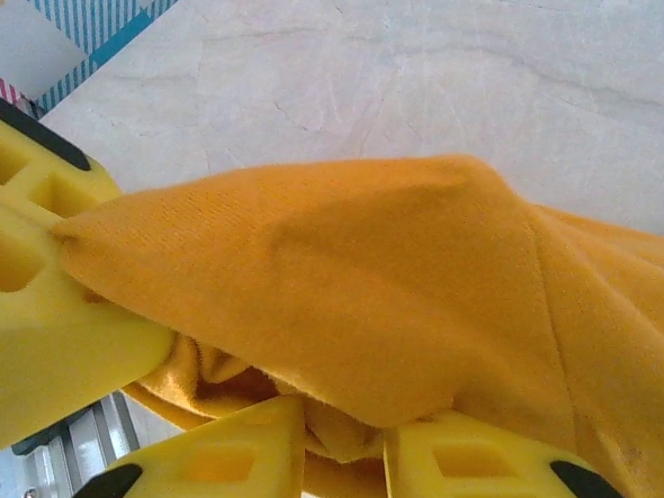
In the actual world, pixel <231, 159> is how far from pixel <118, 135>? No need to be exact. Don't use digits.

Fifteen centimetres

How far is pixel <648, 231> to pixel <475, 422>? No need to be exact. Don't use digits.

Twenty centimetres

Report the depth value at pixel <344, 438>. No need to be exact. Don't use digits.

Eight centimetres

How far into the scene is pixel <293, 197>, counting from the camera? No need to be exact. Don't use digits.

Seven centimetres

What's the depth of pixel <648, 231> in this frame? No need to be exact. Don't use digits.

Twenty-two centimetres

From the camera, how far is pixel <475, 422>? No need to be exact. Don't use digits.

Seven centimetres

